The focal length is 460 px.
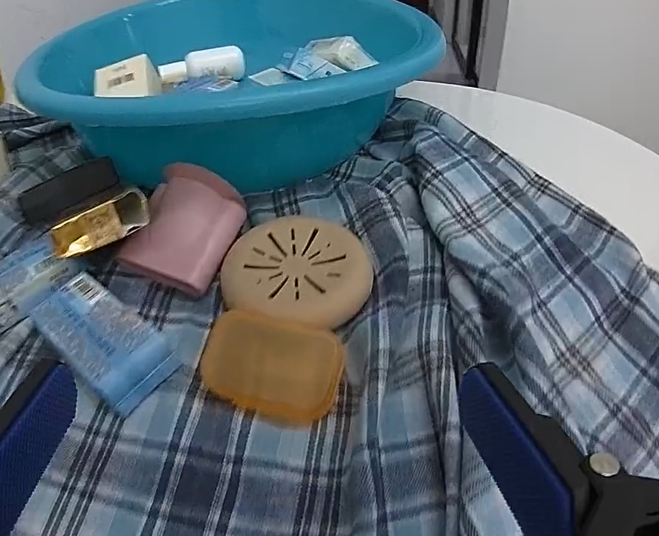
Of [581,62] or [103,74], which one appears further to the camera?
[581,62]

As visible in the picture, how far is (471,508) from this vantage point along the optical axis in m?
0.15

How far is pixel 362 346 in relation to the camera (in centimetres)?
21.0

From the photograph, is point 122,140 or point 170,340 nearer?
point 170,340

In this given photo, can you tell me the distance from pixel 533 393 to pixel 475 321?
4.6cm

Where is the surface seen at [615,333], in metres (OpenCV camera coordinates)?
(0.169, 0.041, 0.229)

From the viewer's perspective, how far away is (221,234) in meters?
0.25

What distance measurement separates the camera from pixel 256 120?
0.24 metres

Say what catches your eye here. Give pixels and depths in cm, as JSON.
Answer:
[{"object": "round turquoise plastic basin", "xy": [237, 151], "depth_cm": 25.3}]

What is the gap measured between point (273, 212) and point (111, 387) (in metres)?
0.15

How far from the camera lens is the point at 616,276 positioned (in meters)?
0.25

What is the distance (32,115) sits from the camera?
1.251 feet

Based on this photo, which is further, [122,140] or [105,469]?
[122,140]

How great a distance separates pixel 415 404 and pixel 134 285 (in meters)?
0.17

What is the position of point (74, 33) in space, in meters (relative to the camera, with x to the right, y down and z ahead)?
(-0.236, -0.222, 0.342)

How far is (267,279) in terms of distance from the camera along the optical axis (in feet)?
0.77

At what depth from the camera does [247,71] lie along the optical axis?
1.489 feet

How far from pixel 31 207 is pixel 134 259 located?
0.08m
